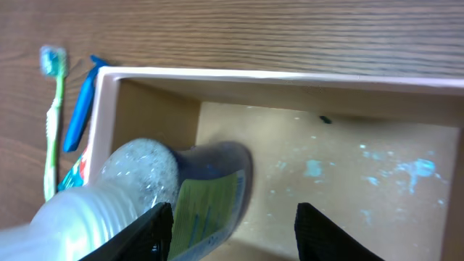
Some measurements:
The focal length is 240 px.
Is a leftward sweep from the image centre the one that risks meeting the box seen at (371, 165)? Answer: No.
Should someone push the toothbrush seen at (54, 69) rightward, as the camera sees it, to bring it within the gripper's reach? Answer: Yes.
